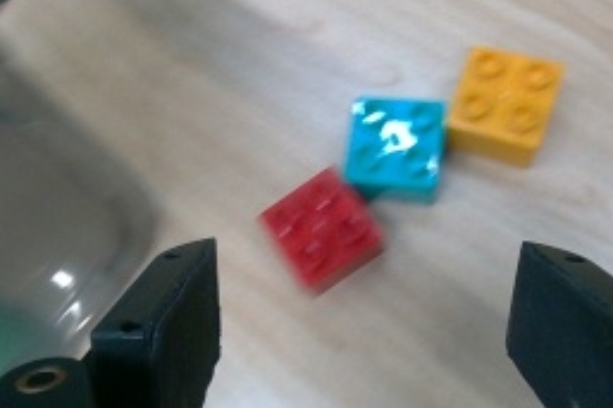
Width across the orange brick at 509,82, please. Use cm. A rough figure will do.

3 centimeters

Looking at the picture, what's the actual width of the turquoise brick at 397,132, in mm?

31 millimeters

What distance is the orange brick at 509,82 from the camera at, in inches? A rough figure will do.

7 inches

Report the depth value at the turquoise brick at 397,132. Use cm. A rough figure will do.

18 centimeters

